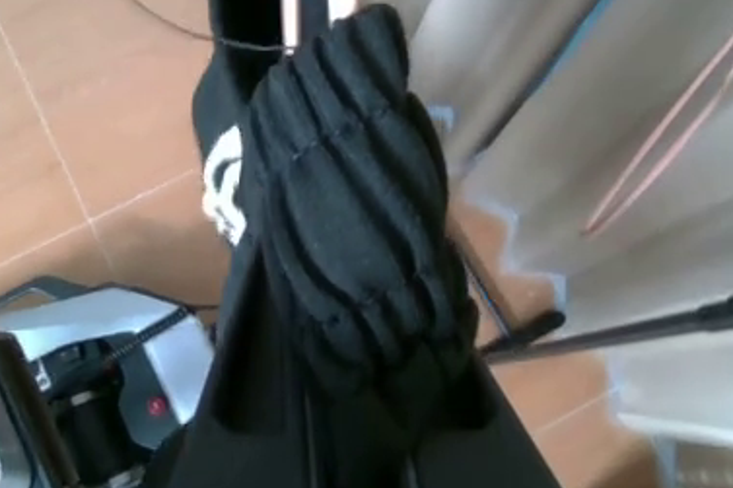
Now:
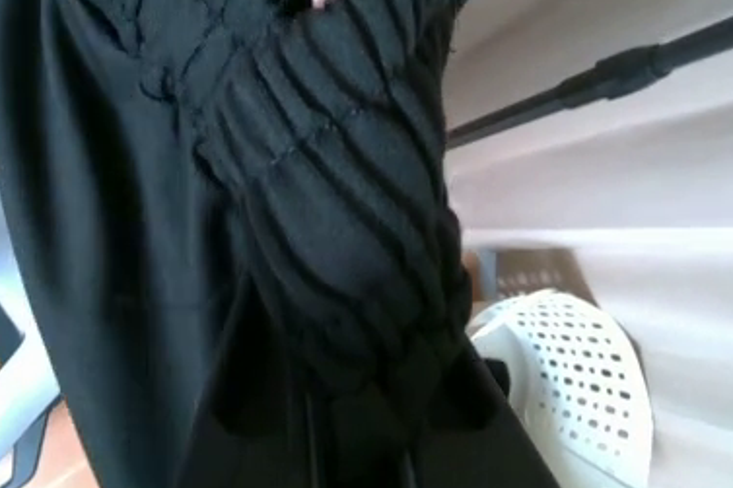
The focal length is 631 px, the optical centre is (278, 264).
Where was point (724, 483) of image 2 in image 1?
out of view
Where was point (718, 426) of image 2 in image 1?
out of view
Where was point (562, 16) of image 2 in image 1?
[724, 227]
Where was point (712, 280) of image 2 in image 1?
out of view
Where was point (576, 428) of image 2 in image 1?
out of view
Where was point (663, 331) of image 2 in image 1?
out of view
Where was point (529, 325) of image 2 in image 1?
out of view
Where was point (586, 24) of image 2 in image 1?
out of view
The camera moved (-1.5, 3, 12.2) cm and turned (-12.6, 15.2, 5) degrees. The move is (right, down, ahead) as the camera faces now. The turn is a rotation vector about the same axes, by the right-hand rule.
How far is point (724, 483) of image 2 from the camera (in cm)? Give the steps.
Same point in image 1: out of view, so can't triangulate
Estimated depth: about 101.1 cm
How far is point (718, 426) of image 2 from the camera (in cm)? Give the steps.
Same point in image 1: out of view, so can't triangulate
Estimated depth: about 95.2 cm
